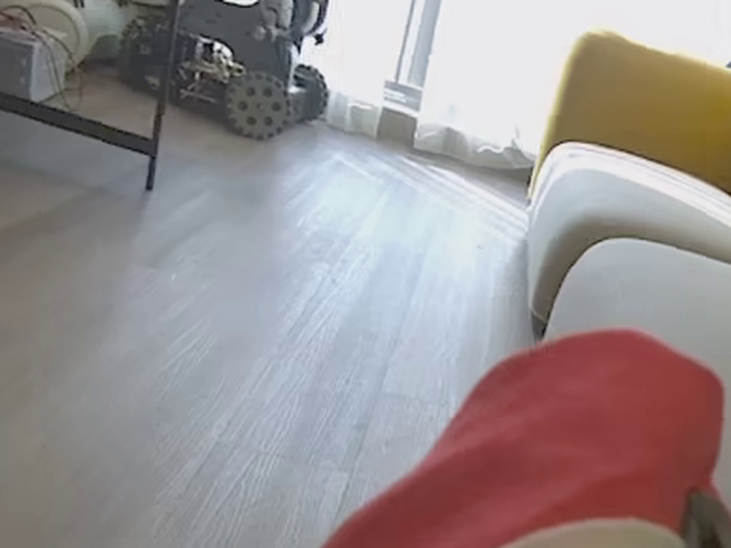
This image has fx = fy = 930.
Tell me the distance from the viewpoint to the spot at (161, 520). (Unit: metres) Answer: 1.205 m
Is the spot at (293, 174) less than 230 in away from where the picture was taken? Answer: yes
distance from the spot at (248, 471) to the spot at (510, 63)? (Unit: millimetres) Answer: 3052 mm
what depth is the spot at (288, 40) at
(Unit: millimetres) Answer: 3540 mm
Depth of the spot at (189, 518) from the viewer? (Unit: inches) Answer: 48.1 in
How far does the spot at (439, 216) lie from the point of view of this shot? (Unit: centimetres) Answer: 304.0 cm
